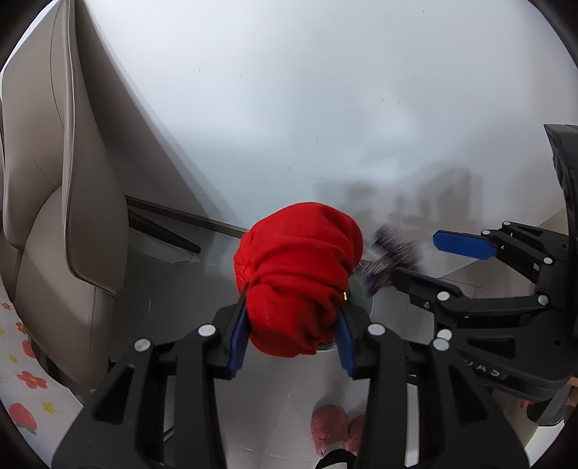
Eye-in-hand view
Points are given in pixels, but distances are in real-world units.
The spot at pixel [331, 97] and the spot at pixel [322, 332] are 234 mm apart.
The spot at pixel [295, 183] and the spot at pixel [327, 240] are 300 mm apart.
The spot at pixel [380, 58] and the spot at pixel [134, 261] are 929 mm apart.
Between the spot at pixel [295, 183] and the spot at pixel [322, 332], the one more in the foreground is the spot at pixel [322, 332].
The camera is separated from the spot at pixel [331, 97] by 211 mm.
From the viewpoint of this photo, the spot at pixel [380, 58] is 149 mm away.
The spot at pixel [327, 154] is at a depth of 296 mm.
